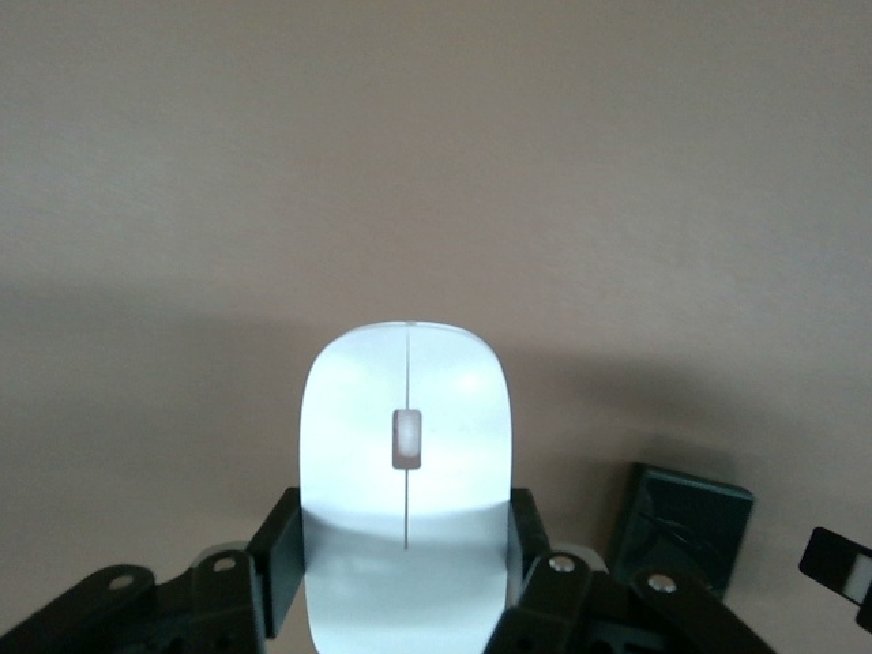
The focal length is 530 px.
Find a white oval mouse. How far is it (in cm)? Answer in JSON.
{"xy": [406, 416], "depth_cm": 13.4}
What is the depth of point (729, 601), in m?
0.325
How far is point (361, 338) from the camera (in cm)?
13.3
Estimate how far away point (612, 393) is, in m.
0.309
